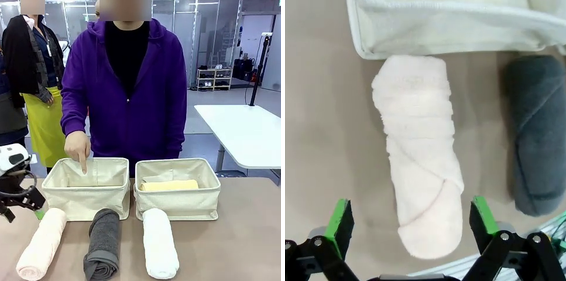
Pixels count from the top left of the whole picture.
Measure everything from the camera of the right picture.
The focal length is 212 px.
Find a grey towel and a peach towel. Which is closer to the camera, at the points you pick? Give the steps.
Grey towel: at (537, 132), depth ≈ 22.1 cm
Peach towel: at (417, 169), depth ≈ 18.7 cm
Depths: 18.7 < 22.1
Closer to the camera: peach towel
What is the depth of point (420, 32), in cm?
16.2
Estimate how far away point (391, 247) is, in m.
0.274
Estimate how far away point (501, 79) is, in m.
0.261
